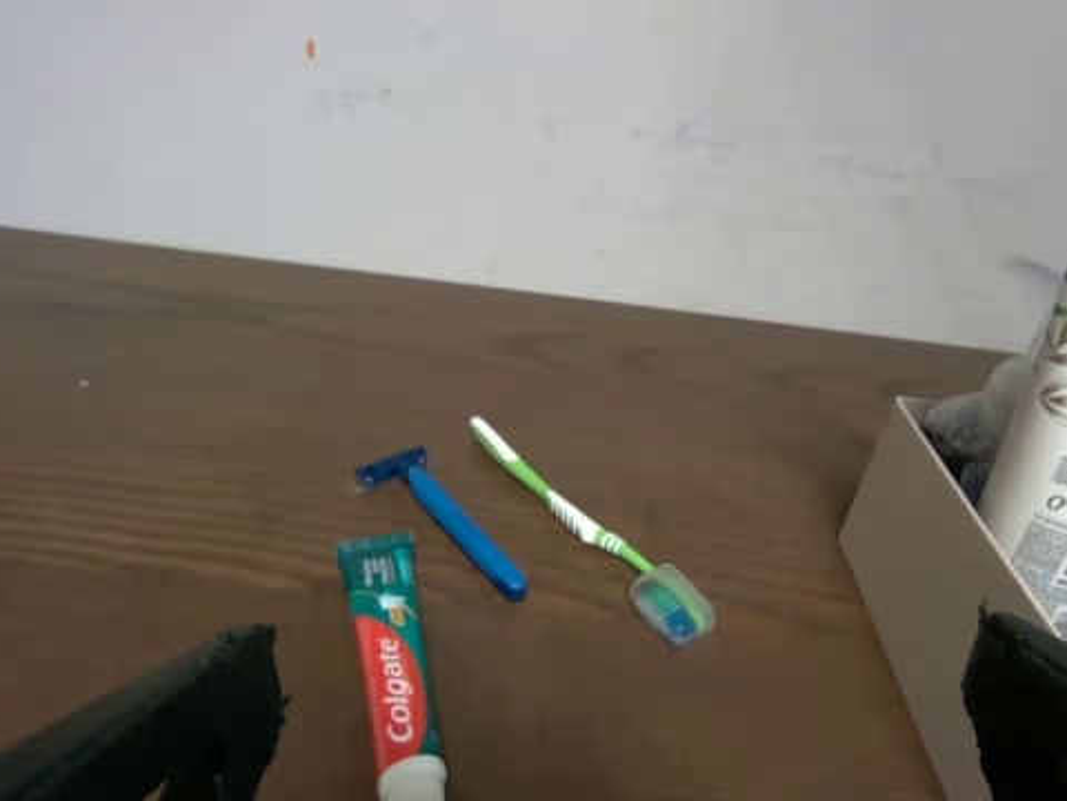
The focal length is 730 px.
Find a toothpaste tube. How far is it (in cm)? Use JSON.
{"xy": [374, 559], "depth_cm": 31.9}
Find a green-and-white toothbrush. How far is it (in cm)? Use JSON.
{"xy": [672, 601], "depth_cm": 31.8}
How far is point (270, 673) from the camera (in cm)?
9.3
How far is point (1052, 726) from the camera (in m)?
0.08
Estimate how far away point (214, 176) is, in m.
0.56
